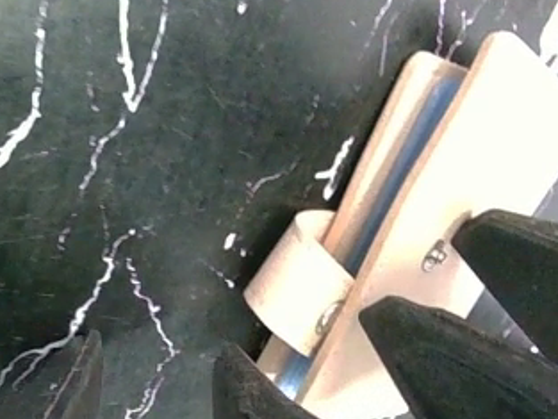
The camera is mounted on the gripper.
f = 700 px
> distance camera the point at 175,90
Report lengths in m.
0.125 m
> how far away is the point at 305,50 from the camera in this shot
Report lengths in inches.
5.6 in
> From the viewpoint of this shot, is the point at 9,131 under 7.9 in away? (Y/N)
Y
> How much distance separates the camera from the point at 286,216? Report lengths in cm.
16.6 cm
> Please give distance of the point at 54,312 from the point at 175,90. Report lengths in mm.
49 mm
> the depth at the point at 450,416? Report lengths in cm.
15.7 cm
